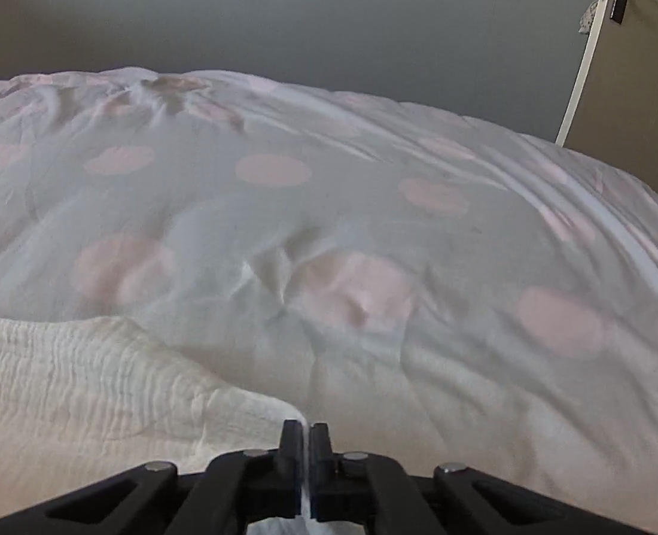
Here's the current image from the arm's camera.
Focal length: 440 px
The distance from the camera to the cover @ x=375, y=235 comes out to 33.4 centimetres.
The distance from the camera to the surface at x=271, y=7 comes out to 125.8 centimetres.
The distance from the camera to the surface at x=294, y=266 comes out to 28.9 centimetres.
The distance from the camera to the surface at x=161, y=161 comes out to 39.7 centimetres.
